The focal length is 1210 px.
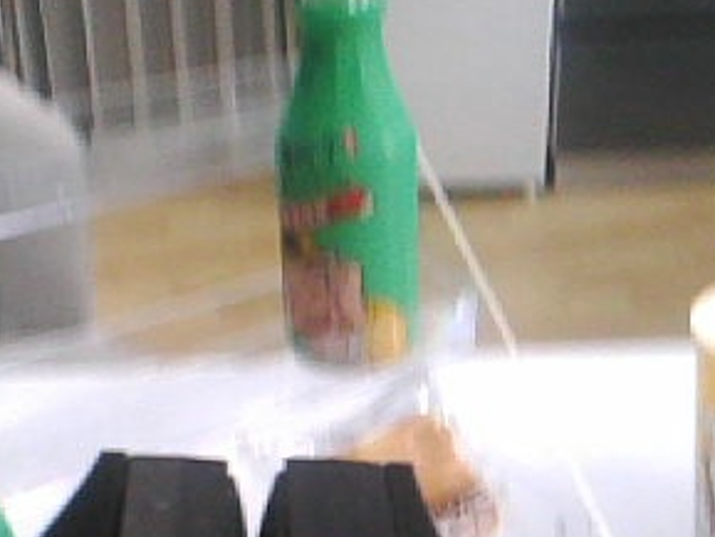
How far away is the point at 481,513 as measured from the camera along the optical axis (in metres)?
0.540

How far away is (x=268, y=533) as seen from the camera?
102 millimetres

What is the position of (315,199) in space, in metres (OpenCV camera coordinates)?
(-0.018, -0.029, 0.507)

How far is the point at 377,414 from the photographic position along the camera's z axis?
1.774ft

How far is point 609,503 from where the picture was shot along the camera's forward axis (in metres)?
0.805

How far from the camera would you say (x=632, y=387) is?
0.942 m

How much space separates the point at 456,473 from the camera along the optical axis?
54.2cm

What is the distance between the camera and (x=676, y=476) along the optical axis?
838 mm

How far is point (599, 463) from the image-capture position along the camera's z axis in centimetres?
85.0

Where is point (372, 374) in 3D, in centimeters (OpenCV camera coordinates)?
(0.6, 4.7, 53.9)

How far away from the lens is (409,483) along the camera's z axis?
111 millimetres
